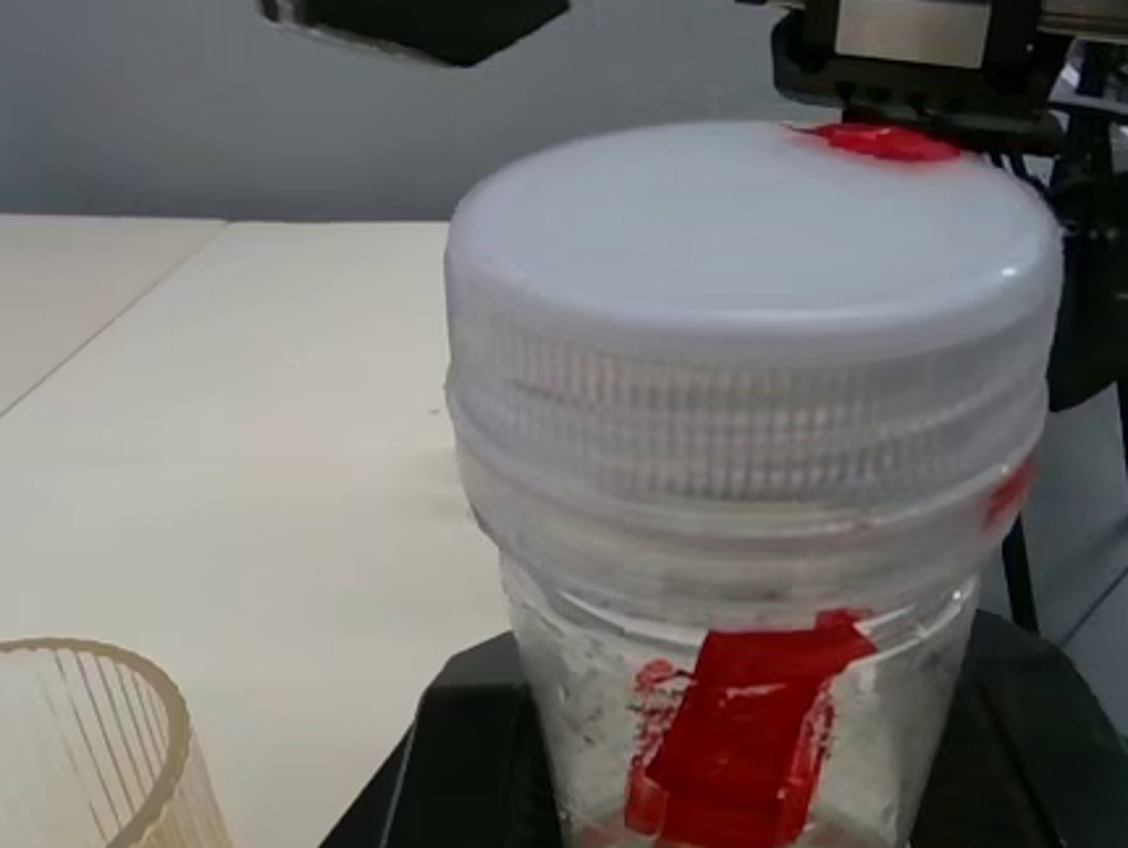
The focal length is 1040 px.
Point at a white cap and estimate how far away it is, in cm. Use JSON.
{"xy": [696, 426], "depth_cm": 5.3}
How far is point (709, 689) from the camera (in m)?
0.061
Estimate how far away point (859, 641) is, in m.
0.060
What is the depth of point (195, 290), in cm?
55.7
